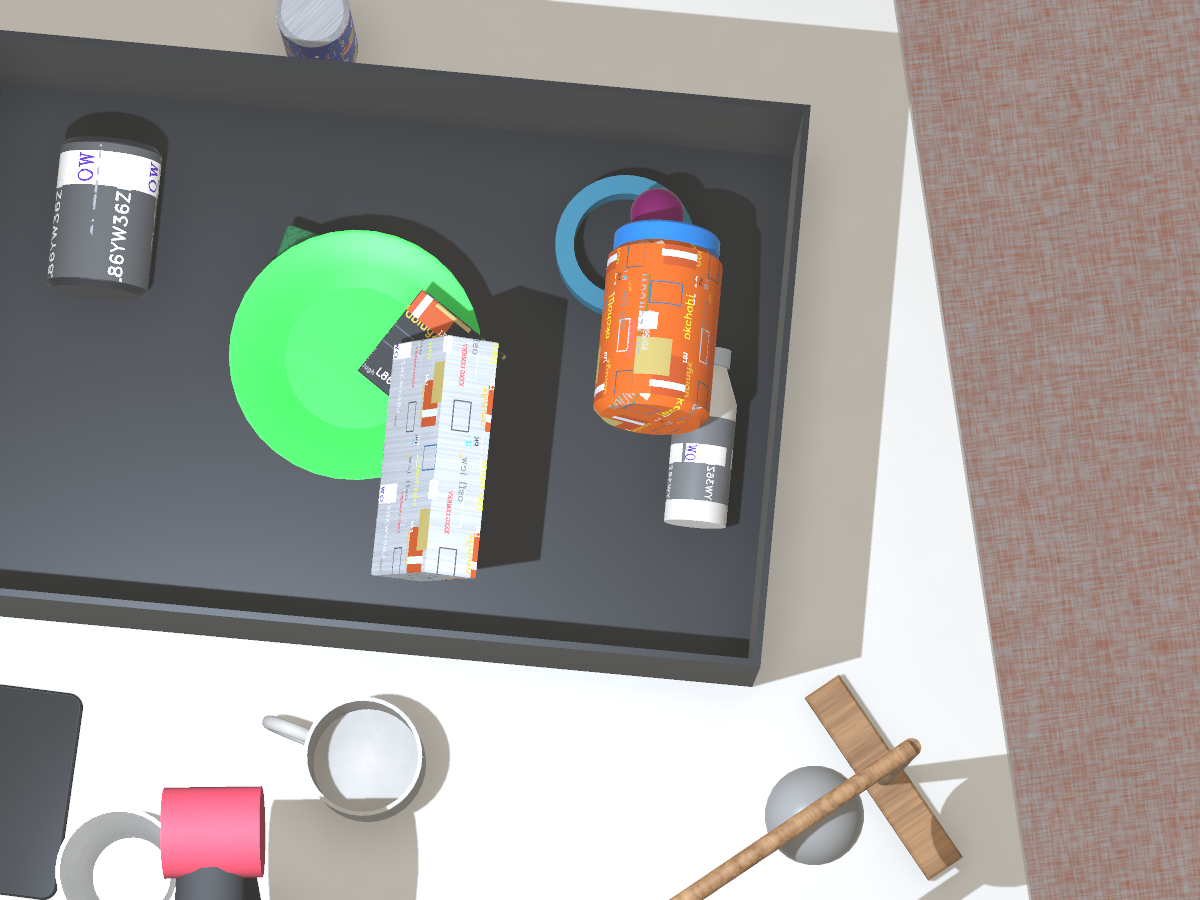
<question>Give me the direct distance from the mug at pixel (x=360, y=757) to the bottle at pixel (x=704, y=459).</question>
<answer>0.3 metres</answer>
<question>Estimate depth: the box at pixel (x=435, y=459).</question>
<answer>3.3 metres</answer>
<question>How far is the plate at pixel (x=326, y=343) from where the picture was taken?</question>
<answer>3.5 metres</answer>
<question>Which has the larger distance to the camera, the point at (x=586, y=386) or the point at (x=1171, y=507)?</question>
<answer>The point at (x=1171, y=507)</answer>
